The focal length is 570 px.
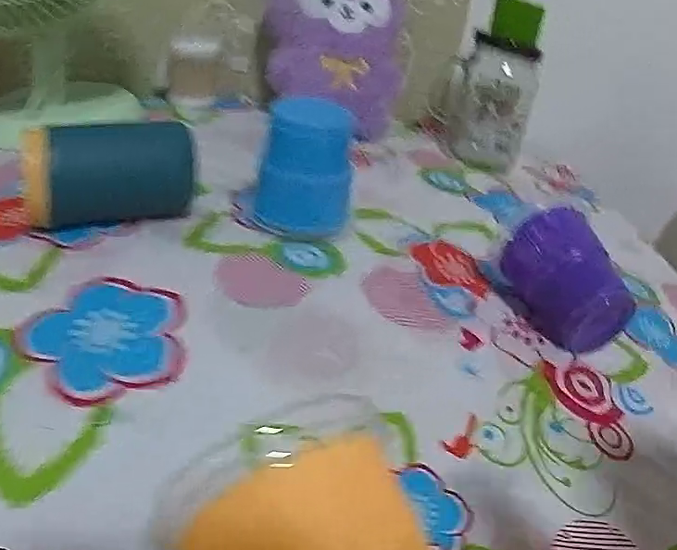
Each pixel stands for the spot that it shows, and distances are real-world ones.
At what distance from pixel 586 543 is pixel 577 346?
136 millimetres

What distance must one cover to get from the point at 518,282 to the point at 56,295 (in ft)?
0.888

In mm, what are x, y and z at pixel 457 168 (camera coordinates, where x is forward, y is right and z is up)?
(569, 121, 111)

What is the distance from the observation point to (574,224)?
33.2 cm

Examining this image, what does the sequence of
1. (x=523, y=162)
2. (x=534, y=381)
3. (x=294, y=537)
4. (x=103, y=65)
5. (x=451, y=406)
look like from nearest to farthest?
(x=294, y=537) < (x=451, y=406) < (x=534, y=381) < (x=103, y=65) < (x=523, y=162)

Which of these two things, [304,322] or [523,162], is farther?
[523,162]

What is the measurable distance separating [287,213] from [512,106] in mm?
316

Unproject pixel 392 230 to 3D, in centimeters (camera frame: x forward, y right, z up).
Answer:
(41.1, 3.9, 3.3)

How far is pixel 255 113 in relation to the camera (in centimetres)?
59.9

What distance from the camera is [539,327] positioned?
0.344 m

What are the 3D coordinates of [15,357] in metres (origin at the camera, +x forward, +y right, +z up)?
(0.235, -0.151, -0.034)

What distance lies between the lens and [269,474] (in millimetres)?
131

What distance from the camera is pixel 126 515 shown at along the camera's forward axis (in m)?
0.181

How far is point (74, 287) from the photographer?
289 mm

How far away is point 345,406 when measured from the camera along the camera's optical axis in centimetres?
25.1

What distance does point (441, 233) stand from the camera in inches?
16.77

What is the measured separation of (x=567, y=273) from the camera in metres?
0.316

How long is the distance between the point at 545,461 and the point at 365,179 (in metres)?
0.303

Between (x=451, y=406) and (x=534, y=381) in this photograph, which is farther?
(x=534, y=381)

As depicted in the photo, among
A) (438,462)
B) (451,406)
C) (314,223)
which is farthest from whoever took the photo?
(314,223)

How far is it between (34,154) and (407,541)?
30.0 cm

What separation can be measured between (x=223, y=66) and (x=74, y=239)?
0.364m

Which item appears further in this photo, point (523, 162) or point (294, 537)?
point (523, 162)
